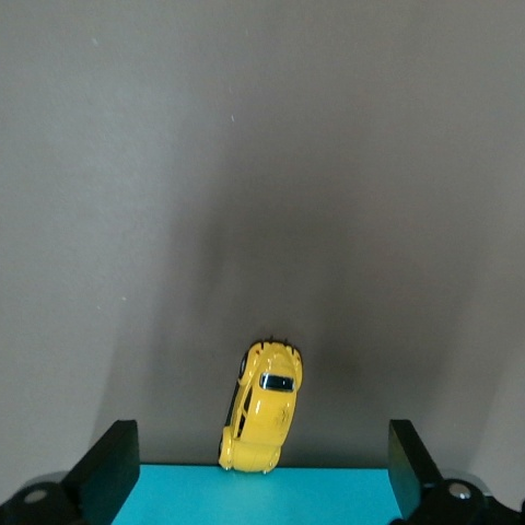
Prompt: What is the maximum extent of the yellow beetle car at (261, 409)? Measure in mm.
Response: approx. 103 mm

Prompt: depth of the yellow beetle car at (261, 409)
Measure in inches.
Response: approx. 11.9 in

